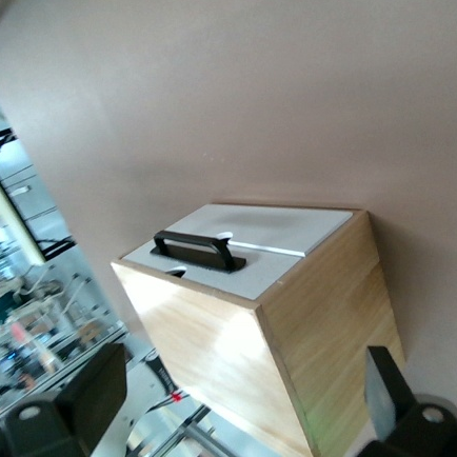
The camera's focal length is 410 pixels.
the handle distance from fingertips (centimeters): 31.4
